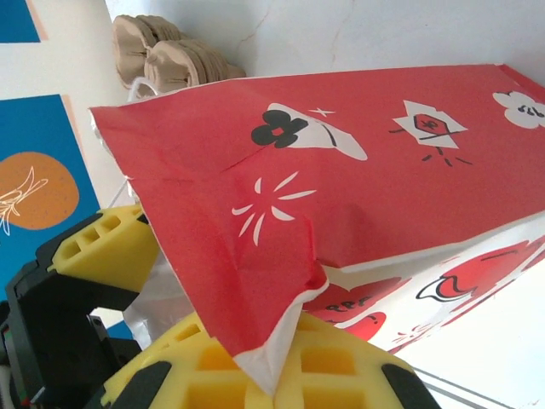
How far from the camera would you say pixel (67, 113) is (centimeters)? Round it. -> 73
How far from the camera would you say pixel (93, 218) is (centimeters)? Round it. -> 19
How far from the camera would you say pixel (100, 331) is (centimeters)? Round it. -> 19
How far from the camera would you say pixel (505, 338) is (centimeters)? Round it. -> 29
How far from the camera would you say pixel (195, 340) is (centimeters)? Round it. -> 7
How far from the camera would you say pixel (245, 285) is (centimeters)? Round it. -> 7
